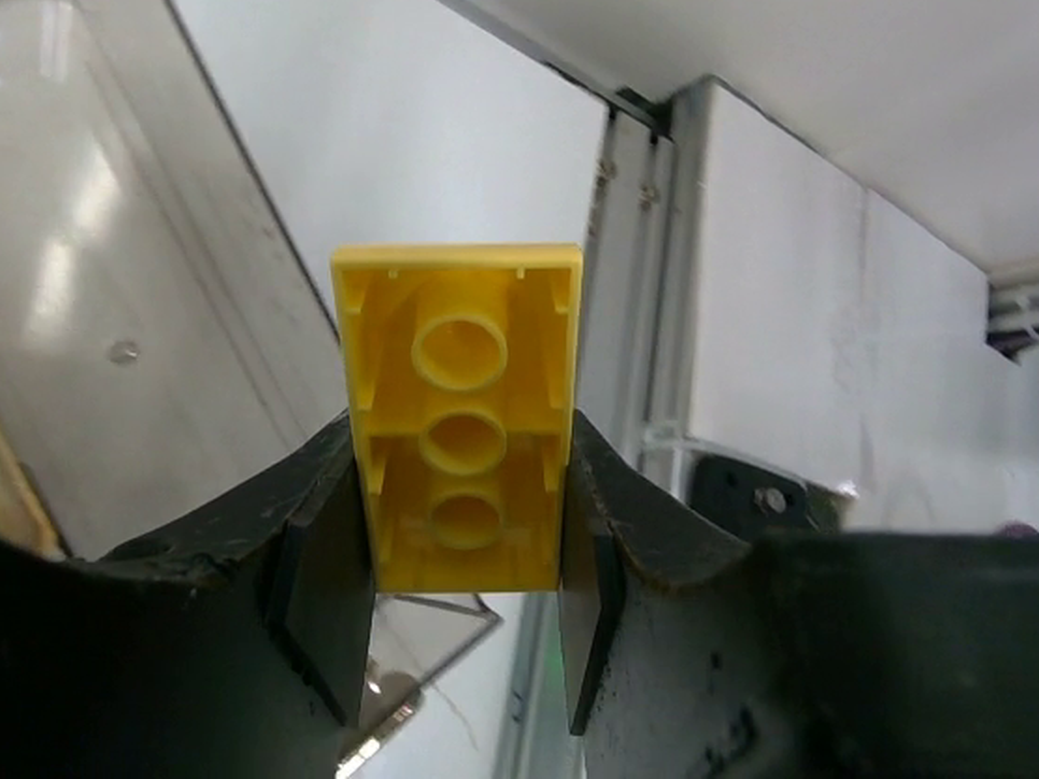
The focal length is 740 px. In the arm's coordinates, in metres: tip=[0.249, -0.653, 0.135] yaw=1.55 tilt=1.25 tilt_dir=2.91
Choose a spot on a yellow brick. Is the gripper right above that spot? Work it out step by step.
Yellow brick: at (456, 387)
Where the gripper would land: (303, 474)
Error right in the picture ~ -0.021 m (as if seen from straight overhead; perspective puts the point's pixel right of the landing spot)
Error up in the picture ~ -0.002 m
Picture right, in the arm's axes = (cos(yaw), sin(yaw)) = (cos(1.55), sin(1.55)) = (0.021, 1.000)
Picture up, in the arm's axes = (-sin(yaw), cos(yaw)) = (-1.000, 0.021)
Move = error right * picture right + error up * picture up = -0.021 * (0.021, 1.000) + (-0.002) * (-1.000, 0.021) = (0.002, -0.021) m
New position = tip + move = (0.249, -0.653) + (0.002, -0.021) = (0.251, -0.674) m
Length of the move = sqrt(0.002**2 + (-0.021)**2) = 0.021 m
Lined up (within 0.02 m)? 0.021 >= 0.02, so no
